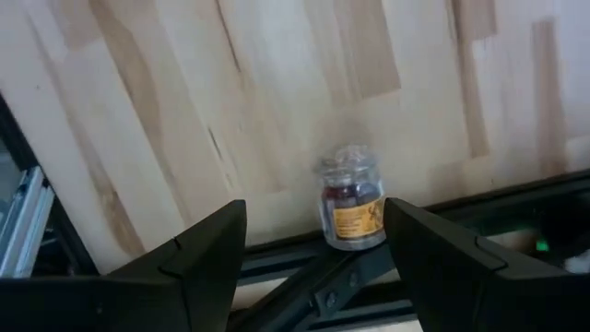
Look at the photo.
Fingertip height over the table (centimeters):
9.7
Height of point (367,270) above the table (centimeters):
4.3
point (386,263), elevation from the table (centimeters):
3.6
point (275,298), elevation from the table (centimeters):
6.8
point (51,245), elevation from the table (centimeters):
1.7
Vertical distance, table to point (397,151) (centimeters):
0.0
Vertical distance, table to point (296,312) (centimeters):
7.1
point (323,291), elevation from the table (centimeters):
6.1
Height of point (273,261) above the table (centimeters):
1.8
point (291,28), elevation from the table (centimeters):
0.0
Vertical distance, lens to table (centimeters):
19.6
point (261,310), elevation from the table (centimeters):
7.4
